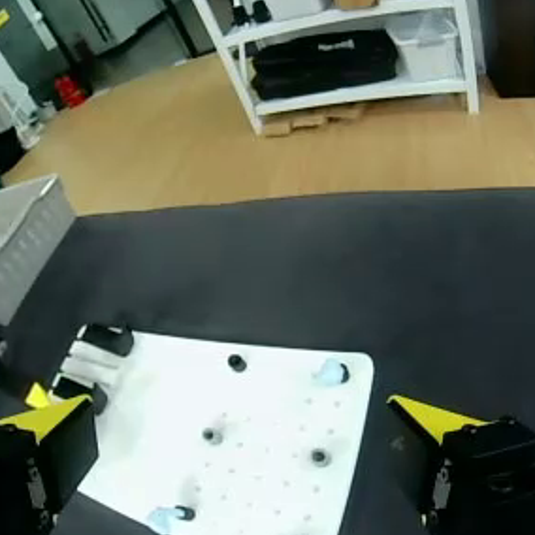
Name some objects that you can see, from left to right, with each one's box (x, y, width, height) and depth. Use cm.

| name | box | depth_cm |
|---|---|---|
| black bag | [252, 30, 145, 70] | 179.5 |
| white plastic storage bin | [386, 15, 76, 66] | 151.1 |

